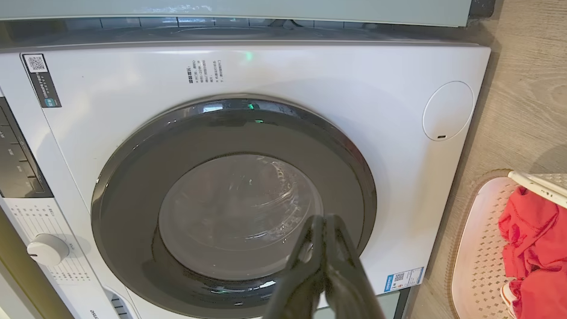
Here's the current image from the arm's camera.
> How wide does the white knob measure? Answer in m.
0.053 m.
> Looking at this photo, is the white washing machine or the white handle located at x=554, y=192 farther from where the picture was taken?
The white washing machine.
